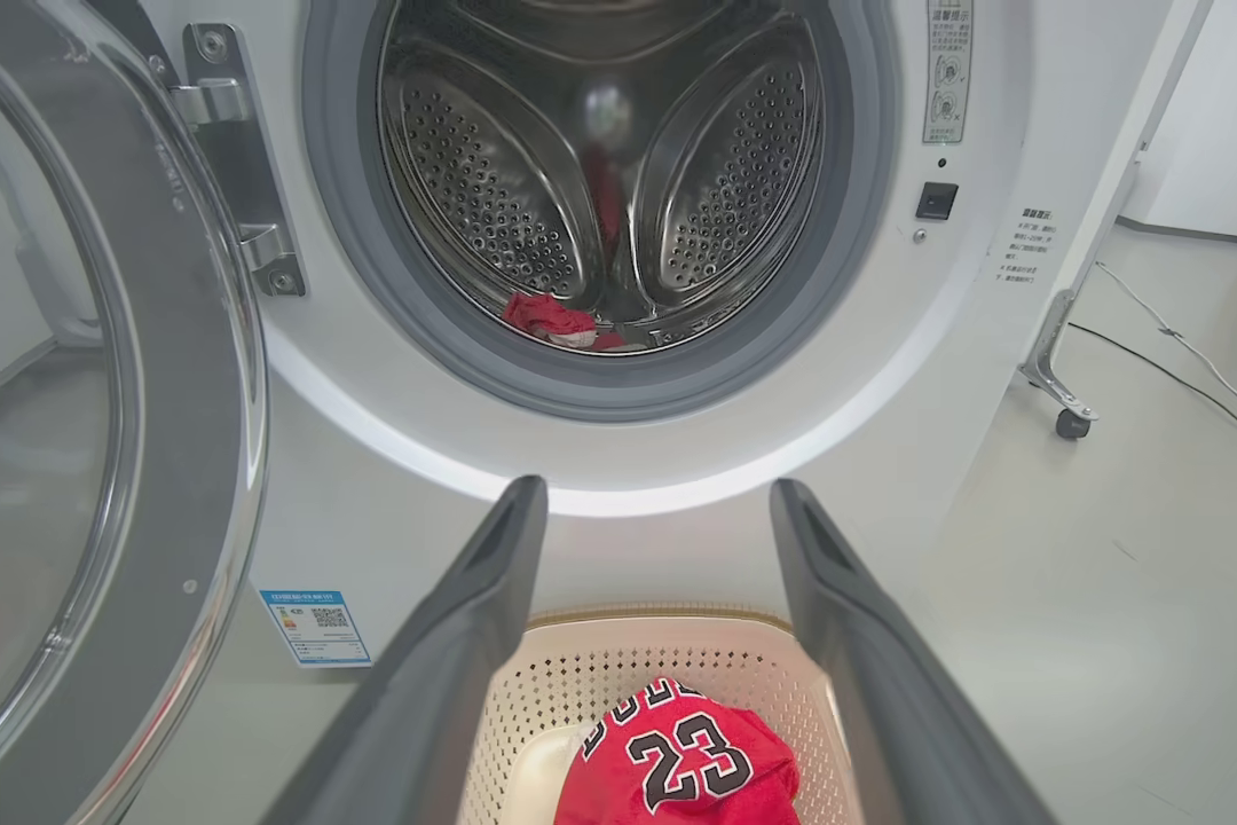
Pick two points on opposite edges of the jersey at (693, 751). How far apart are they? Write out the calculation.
Physical size ≈ 16.8 cm
Edge pixels: (580, 751), (790, 751)
Apparent size = 790 - 580 = 210 px
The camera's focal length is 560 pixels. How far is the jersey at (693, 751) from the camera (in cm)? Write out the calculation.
Depth = focal length × physical size / apparent size = 560 × 16.8 / 210 = 44.8 cm
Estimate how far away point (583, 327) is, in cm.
44.5
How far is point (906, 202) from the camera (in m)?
0.335
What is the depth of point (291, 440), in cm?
36.5
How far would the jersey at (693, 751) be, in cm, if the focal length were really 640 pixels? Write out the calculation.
Depth = focal length × physical size / apparent size = 640 × 16.8 / 210 = 51.2 cm
